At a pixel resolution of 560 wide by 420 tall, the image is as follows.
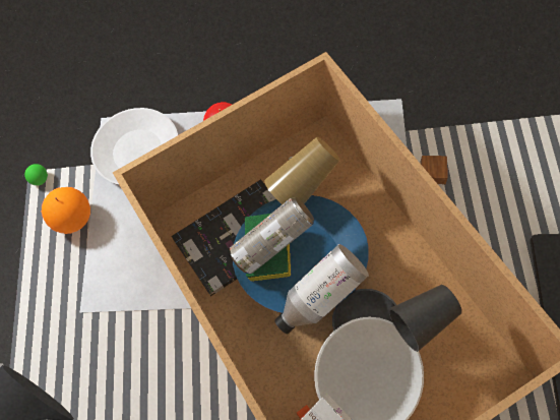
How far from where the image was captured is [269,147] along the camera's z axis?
1.231 m

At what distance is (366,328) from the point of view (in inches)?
39.47

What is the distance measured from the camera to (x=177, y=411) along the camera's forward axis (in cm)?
104.6

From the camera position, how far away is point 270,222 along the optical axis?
39.68 inches

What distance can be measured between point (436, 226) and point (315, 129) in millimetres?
315

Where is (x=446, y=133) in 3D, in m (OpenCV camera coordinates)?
(0.303, -0.138, 1.221)

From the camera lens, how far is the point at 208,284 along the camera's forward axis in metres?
1.114

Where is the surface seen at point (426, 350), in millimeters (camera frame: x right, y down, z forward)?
(230, 221, 1052)

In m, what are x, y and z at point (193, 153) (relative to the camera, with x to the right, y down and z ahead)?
(-0.143, -0.094, 1.105)

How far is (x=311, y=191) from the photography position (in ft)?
3.573

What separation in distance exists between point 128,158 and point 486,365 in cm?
72.2

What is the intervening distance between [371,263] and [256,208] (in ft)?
0.721

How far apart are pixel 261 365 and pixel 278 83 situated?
1.491ft

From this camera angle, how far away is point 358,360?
1.015 m

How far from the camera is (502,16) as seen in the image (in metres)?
2.238

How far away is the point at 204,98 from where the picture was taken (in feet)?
7.203
